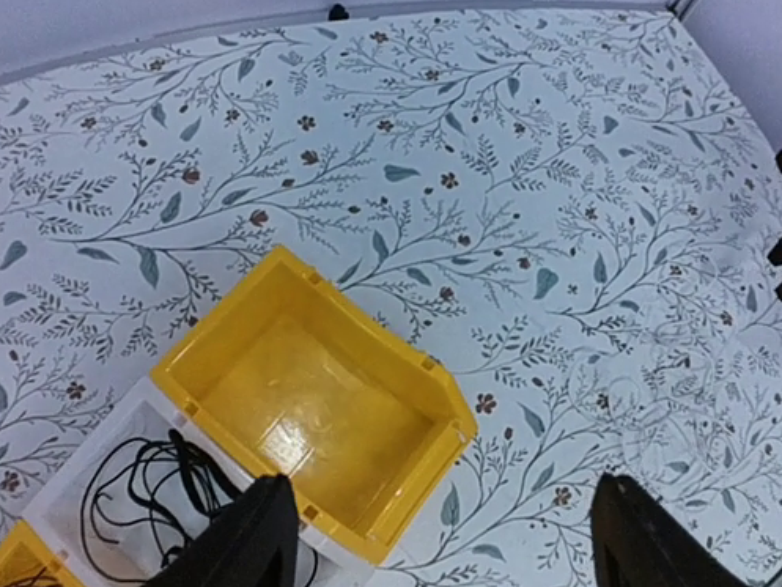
Q1. Along the viewing direction, how far away is the yellow bin near (288, 376)? Use centimetres. A rough figure will do. Return JSON.
A1. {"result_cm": 37}

Q2. Tell me the sideways offset of the yellow bin near (288, 376) relative to the end effector. Use centimetres. A rough figure will do. Return JSON. Count left as positive.
A2. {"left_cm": 11}

